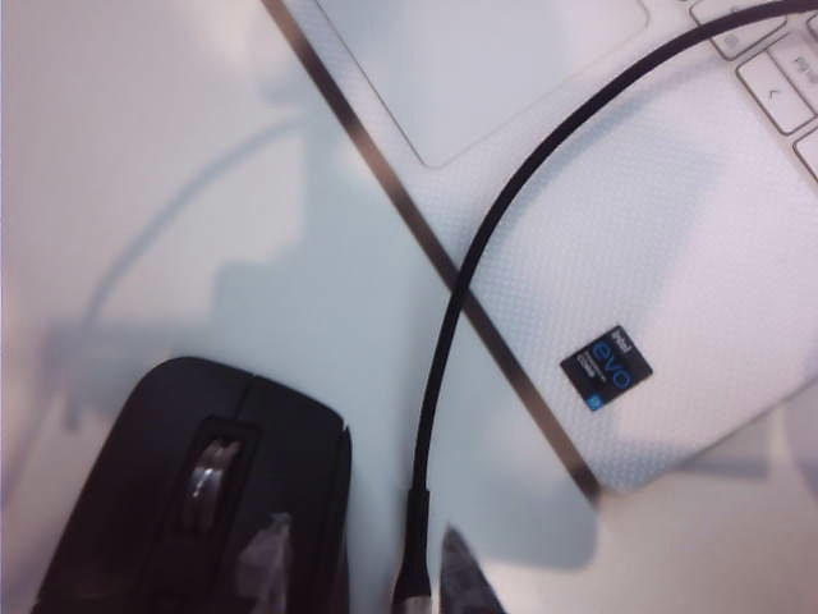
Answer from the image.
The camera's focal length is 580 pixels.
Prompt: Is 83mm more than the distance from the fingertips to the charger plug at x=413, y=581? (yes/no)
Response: yes

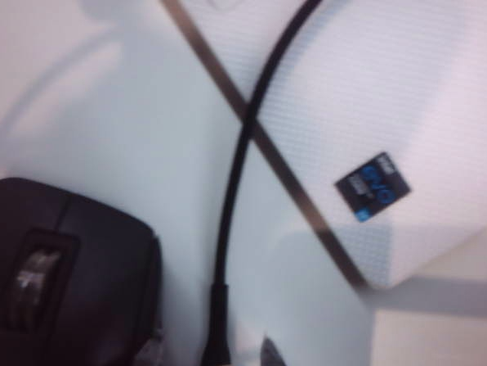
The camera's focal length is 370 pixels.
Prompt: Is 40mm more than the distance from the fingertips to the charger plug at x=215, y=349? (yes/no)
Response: yes

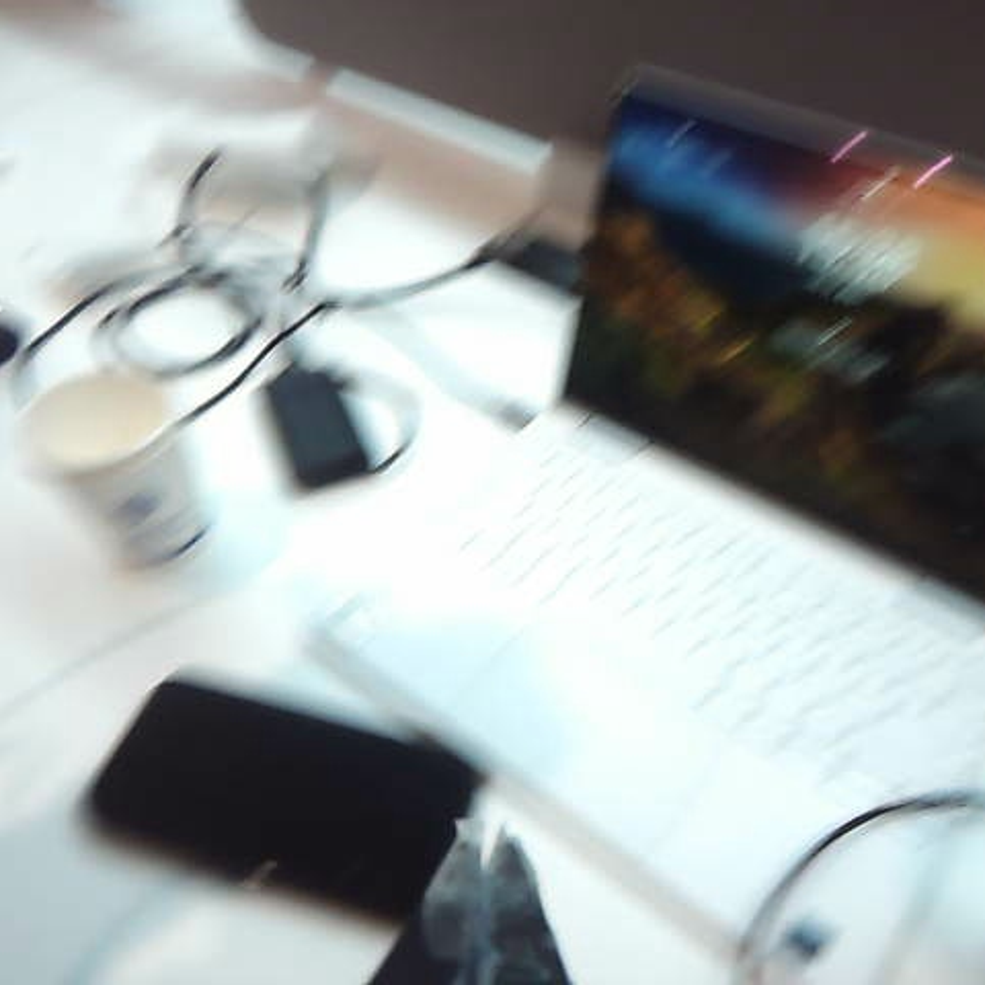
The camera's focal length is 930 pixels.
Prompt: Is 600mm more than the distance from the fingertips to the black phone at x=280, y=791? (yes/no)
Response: yes

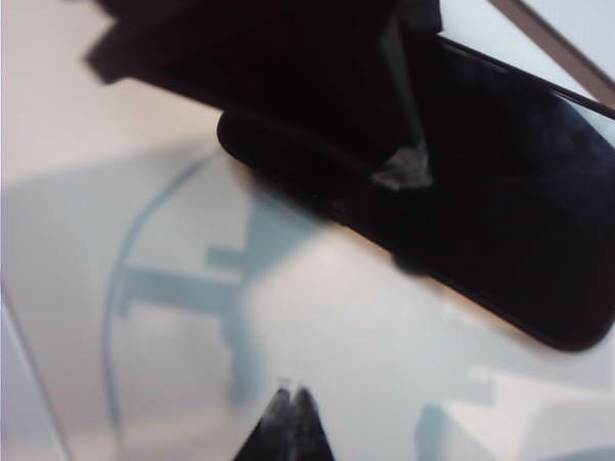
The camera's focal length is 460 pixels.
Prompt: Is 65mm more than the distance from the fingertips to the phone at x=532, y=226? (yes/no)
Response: no

